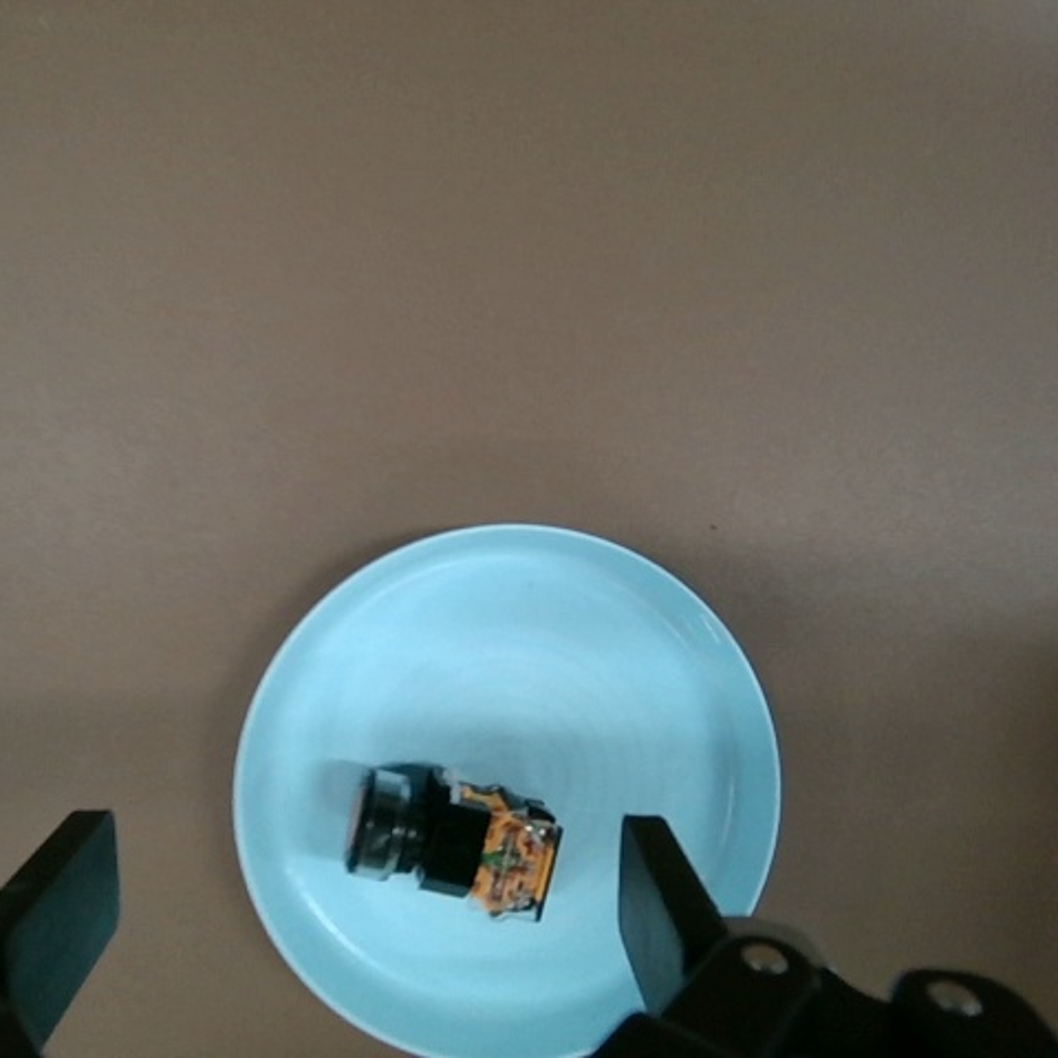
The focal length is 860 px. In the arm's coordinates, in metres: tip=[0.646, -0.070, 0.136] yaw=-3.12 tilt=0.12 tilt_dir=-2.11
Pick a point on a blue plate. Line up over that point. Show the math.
Blue plate: pixel (534, 660)
Where the gripper would land: (367, 722)
Gap right in the image ≈ 0.059 m
Gap up in the image ≈ 0.021 m
Image right, in the arm's axes = (cos(yaw), sin(yaw)) = (cos(-3.12), sin(-3.12)) = (-1.000, -0.022)
Image up, in the arm's axes = (-sin(yaw), cos(yaw)) = (0.022, -1.000)
Move = gap right × image right + gap up × image up = 0.059 × (-1.000, -0.022) + 0.021 × (0.022, -1.000) = (-0.059, -0.022) m
New position = tip + move = (0.646, -0.070) + (-0.059, -0.022) = (0.587, -0.092) m
Length of the move = √((-0.059)² + (-0.022)²) = 0.063 m
Lined up before the move (within 0.02 m)? 0.063 ≥ 0.02, so no
